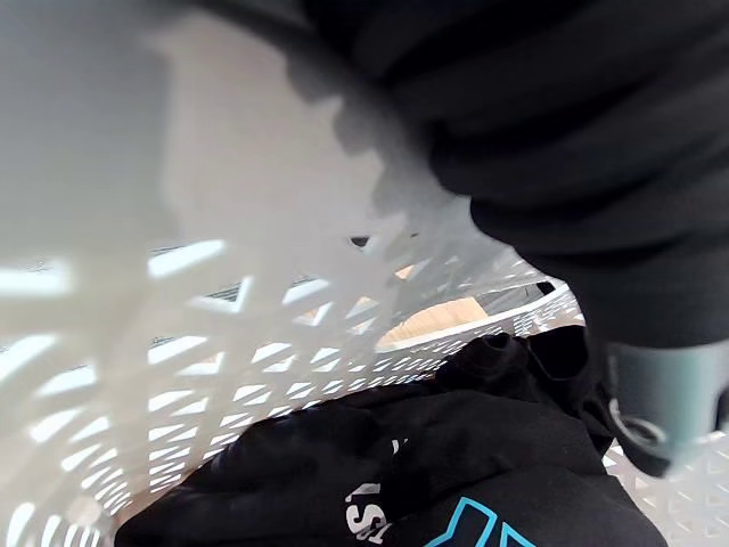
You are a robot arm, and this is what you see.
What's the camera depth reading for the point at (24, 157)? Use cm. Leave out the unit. 4.0
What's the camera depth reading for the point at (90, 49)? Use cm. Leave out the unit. 3.6
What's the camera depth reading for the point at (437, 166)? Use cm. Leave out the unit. 6.3
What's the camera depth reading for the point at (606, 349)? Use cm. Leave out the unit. 7.6
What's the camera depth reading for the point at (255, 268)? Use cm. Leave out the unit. 6.7
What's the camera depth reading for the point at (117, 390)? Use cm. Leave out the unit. 7.8
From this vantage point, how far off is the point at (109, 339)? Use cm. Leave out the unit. 6.4
